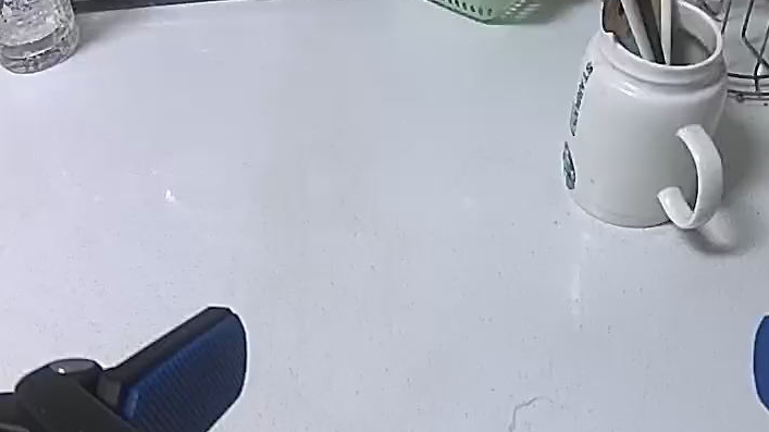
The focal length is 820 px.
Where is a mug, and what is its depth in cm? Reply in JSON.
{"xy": [640, 149], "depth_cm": 46.2}
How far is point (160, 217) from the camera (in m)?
0.490
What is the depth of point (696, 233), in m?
0.512
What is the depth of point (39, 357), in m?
0.407
